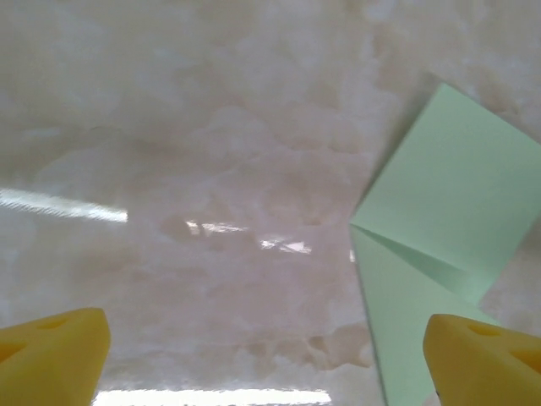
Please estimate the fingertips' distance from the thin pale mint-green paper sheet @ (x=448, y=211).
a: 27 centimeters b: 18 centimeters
b: 18 centimeters
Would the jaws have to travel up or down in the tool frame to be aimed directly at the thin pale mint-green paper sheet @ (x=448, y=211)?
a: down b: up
a: down
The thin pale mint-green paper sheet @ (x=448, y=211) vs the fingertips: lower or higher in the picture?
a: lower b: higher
b: higher
